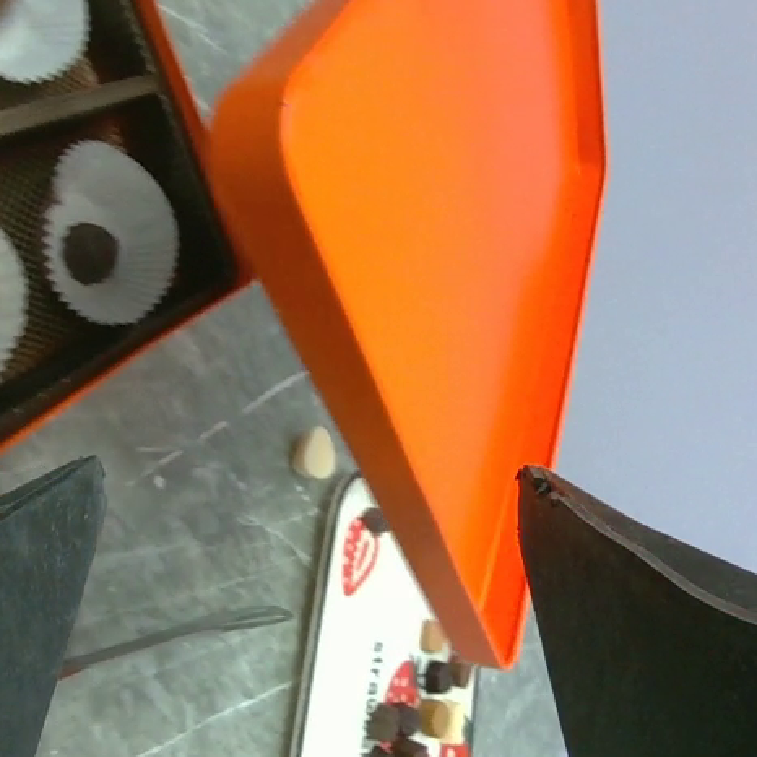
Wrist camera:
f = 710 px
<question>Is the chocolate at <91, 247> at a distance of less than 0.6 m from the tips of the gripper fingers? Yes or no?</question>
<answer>Yes</answer>
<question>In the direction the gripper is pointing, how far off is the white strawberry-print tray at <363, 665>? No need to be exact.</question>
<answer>0.10 m</answer>
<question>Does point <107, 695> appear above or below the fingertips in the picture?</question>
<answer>Below</answer>
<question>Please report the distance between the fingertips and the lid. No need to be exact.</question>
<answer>0.11 m</answer>
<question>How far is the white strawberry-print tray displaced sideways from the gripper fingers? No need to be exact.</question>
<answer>Right: 0.03 m</answer>
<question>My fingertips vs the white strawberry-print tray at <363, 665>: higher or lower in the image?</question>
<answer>Higher</answer>
